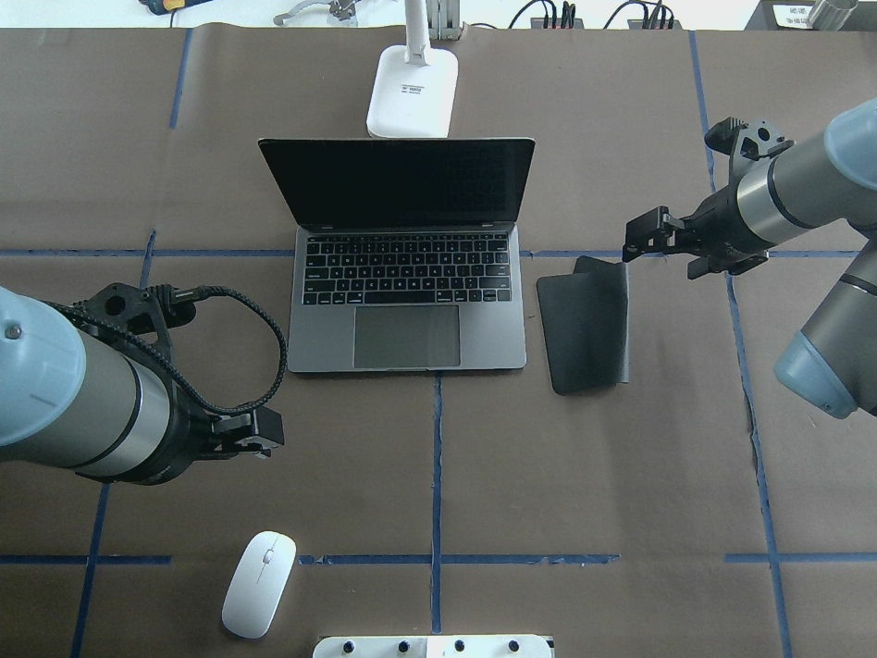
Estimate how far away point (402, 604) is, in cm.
73.7
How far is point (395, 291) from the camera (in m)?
0.861
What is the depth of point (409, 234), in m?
0.895
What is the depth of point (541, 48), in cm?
102.9
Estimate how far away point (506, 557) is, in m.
0.760
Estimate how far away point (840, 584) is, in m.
0.755
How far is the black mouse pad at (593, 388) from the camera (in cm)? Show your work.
True size ≈ 9.1 cm
Opposite edges: (558, 394), (628, 382)
Size in the image = √((628 − 558)² + (394 − 382)²) = 71 px
Focal length ≈ 650 px
Distance = focal length × true size / size in the image = 650 × 9.1 / 71 = 83.3 cm
